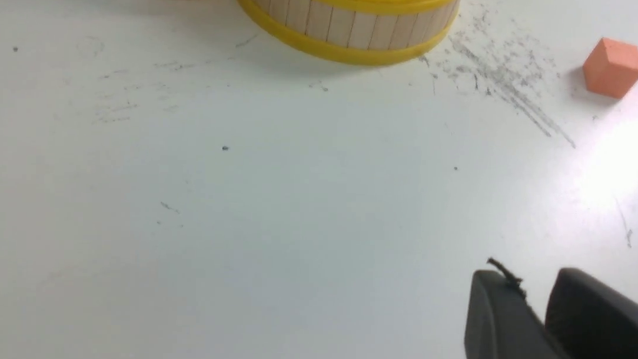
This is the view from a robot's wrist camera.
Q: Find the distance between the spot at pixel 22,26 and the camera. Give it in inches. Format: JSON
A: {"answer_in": 17}
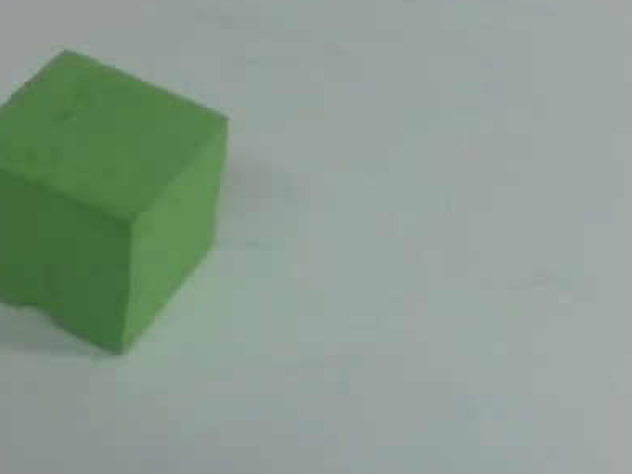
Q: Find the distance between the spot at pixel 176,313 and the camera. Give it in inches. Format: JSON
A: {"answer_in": 11}
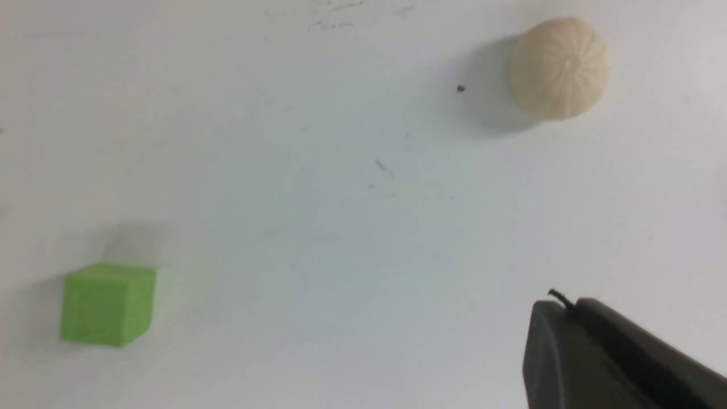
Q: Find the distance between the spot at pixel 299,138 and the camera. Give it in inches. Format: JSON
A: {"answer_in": 12}
